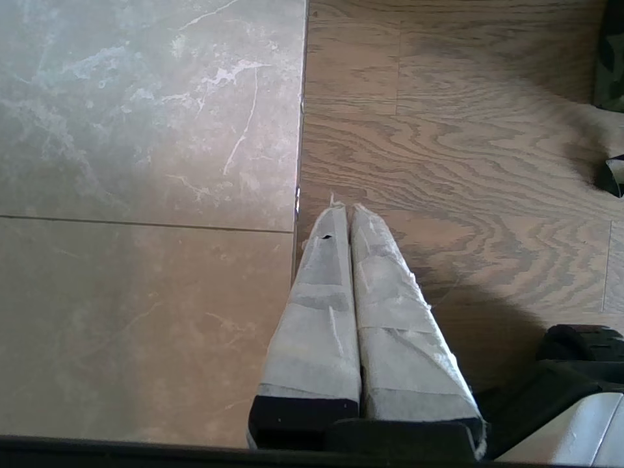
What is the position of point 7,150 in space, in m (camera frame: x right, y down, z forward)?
(-0.442, -0.121, 0.601)

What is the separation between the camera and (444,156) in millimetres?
593

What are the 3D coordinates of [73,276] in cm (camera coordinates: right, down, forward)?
(-34.8, 6.2, 60.5)

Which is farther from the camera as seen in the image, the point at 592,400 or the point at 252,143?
the point at 252,143

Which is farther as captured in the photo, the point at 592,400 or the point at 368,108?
the point at 368,108

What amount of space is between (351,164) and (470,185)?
170 mm

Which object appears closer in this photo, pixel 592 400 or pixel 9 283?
pixel 592 400

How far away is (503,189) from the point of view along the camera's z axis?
0.593 meters

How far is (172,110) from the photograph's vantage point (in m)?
0.594

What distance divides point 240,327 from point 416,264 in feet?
0.881

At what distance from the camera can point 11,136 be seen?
0.600 metres

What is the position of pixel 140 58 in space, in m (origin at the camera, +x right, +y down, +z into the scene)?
(-0.242, -0.249, 0.593)

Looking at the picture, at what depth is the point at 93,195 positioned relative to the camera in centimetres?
59.8

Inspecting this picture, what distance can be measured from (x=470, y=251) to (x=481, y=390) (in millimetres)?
205

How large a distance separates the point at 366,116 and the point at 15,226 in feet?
1.752

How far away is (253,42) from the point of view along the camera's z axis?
0.591 m

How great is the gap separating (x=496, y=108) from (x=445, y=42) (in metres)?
0.116

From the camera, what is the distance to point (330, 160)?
596 mm

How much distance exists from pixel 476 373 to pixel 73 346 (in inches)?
23.37

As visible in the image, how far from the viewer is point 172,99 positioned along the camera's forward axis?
0.593 meters

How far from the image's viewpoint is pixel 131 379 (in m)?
0.608
